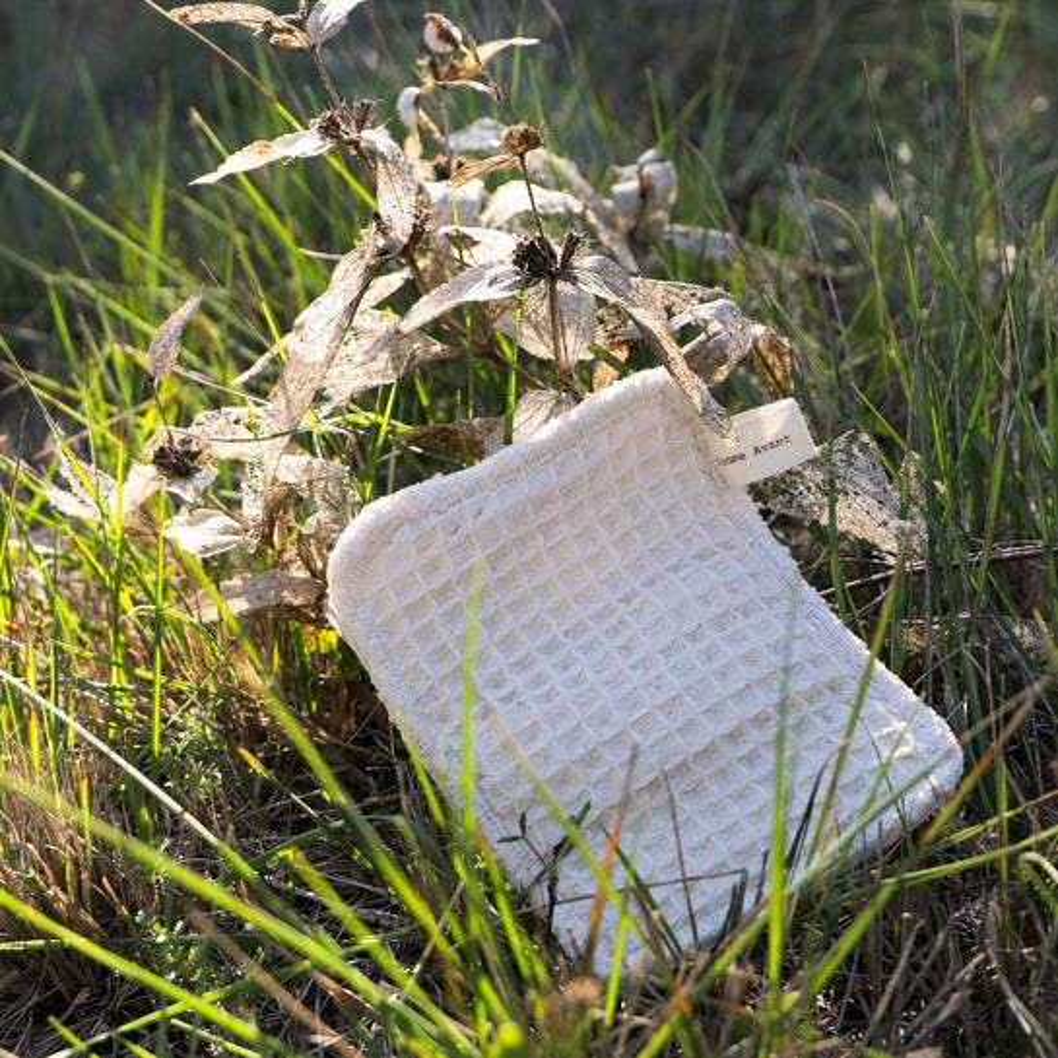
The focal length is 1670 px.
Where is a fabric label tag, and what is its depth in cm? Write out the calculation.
Position in the image: (763, 443)
Edges: (717, 466), (804, 422)
Size in the image = sqrt((804 - 717)**2 + (466 - 422)**2) = 97 px
True size ~ 2.7 cm
Distance = focal length * true size / size in the image = 1670 * 2.7 / 97 = 46.5 cm
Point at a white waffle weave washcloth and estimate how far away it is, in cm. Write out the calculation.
Position in the image: (628, 666)
Edges: (389, 497), (884, 841)
Size in the image = sqrt((884 - 389)**2 + (841 - 497)**2) = 603 px
True size ~ 15.4 cm
Distance = focal length * true size / size in the image = 1670 * 15.4 / 603 = 42.7 cm
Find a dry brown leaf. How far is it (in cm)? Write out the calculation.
Position in the image: (309, 371)
Edges: (247, 542), (375, 224)
Size in the image = sqrt((375 - 247)**2 + (542 - 224)**2) = 343 px
True size ~ 8.9 cm
Distance = focal length * true size / size in the image = 1670 * 8.9 / 343 = 43.3 cm
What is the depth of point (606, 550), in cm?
44.2
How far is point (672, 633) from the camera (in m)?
0.435
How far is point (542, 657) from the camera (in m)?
0.428
